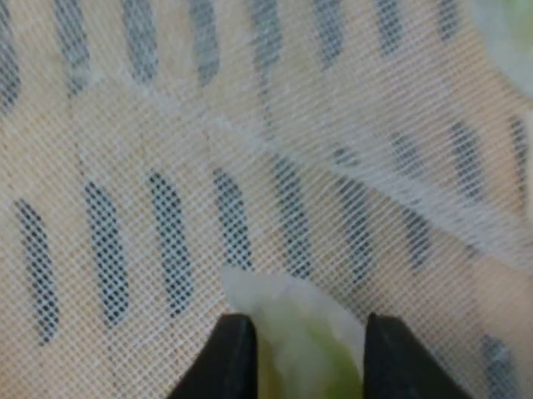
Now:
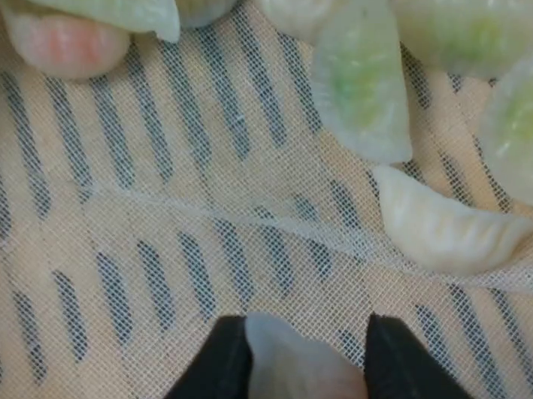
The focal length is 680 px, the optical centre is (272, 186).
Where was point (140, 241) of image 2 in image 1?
[155, 173]
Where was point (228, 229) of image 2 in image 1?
[293, 175]
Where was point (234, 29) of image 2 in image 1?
out of view
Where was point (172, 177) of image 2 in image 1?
[217, 77]
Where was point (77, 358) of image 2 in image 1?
[41, 339]
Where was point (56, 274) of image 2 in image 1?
[19, 206]
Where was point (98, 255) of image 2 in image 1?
[87, 185]
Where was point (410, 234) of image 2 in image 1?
out of view
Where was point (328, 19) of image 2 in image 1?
out of view
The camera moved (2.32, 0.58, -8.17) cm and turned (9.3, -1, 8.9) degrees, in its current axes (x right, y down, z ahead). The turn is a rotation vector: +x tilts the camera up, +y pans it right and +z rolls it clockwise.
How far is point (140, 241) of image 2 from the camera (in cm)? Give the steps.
In image 1: (155, 173)
Lens distortion: small
With the camera's turn undone = (155, 173) rotated by (-9.3, 1, -8.9) degrees = (174, 301)
Shift in y = 301 - 241 = 60 px
Pixels from centre = 301 - 186 = 115 px
Depth = (focal length * move down - pixels from centre * move ahead) / shift = (680 * 0.58 - 115 * (-8.17)) / 60 = (394.4 - (-939.55)) / 60 = 1333.95 / 60 = 22.2 cm
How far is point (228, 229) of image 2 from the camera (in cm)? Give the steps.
In image 1: (293, 175)
Lens distortion: small
With the camera's turn undone = (293, 175) rotated by (-9.3, 1, -8.9) degrees = (312, 282)
Shift in x = 312 - 228 = 84 px
Pixels from centre = 312 - 272 = 40 px
Depth = (focal length * move right - pixels from centre * move ahead) / shift = (680 * 2.32 - 40 * (-8.17)) / 84 = (1577.6 - (-326.8)) / 84 = 1904.4 / 84 = 22.7 cm
